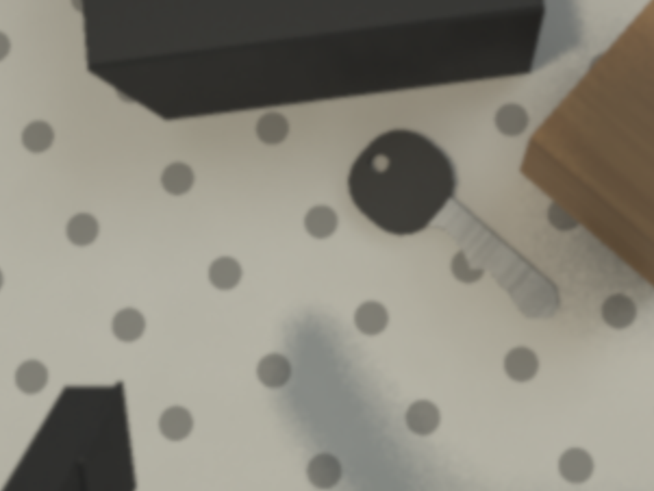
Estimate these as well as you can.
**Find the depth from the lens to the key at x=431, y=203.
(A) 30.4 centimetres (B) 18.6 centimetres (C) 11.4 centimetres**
(B) 18.6 centimetres

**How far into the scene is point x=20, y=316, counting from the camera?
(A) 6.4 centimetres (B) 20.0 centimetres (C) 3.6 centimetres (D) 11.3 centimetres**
(B) 20.0 centimetres

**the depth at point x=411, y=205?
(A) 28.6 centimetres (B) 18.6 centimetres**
(B) 18.6 centimetres

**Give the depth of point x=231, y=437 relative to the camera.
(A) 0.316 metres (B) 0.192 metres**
(B) 0.192 metres

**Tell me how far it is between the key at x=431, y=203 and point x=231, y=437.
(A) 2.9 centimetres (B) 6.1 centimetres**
(B) 6.1 centimetres

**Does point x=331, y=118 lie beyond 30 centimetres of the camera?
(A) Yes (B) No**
(B) No

